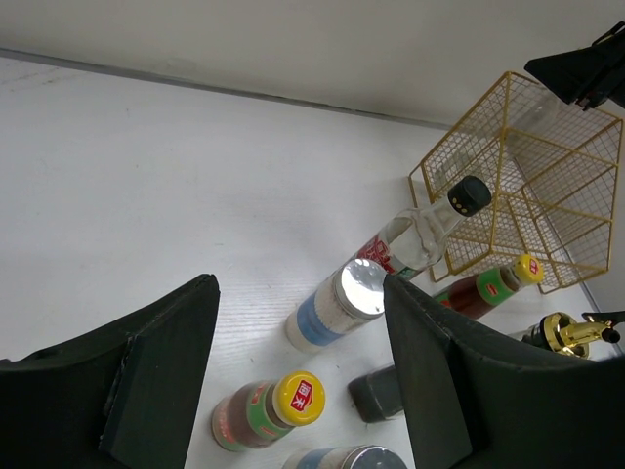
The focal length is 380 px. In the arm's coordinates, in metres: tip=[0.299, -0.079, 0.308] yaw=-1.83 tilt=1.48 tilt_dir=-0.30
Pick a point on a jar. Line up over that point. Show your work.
Jar: pixel (348, 300)
Where the gripper would land: (196, 406)
Offset right in the picture ≈ 0.101 m
Offset up in the picture ≈ 0.073 m
Picture right, in the arm's axes = (cos(yaw), sin(yaw)) = (cos(-1.83), sin(-1.83)) = (-0.256, -0.967)
Picture up, in the arm's axes = (-sin(yaw), cos(yaw)) = (0.967, -0.256)
Move = offset right × picture right + offset up × picture up = 0.101 × (-0.256, -0.967) + 0.073 × (0.967, -0.256) = (0.045, -0.116) m
New position = tip + move = (0.299, -0.079) + (0.045, -0.116) = (0.344, -0.195) m
Distance to move = √(0.045² + (-0.116)²) = 0.124 m
Lined up before moving (within 0.02 m)? 0.124 ≥ 0.02, so no
